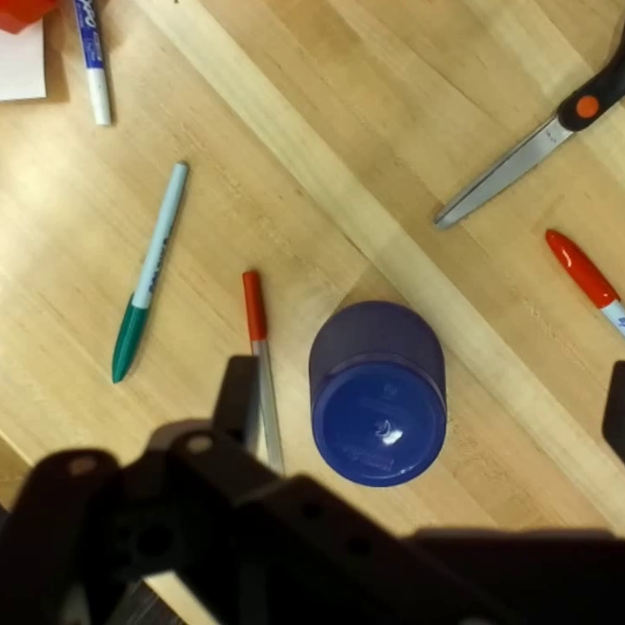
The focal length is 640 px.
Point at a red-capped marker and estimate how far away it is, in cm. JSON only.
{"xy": [575, 261], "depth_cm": 35.7}
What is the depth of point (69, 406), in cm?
41.4
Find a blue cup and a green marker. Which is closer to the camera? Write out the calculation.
Blue cup: pixel (378, 363), depth: about 27.0 cm
Green marker: pixel (134, 318), depth: about 38.7 cm
Comparison: 27.0 < 38.7
Closer: blue cup
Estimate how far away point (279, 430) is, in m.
0.404
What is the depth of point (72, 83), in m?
0.372
